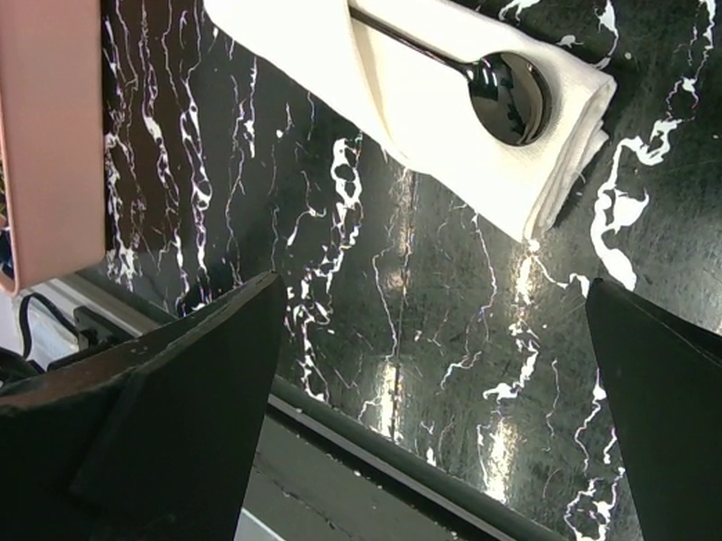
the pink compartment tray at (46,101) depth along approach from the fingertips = 27.4 cm
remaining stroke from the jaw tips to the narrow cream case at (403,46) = 16.3 cm
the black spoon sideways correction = right by 3.6 cm
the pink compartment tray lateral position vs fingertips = left by 31.6 cm
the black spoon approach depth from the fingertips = 11.4 cm
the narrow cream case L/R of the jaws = left
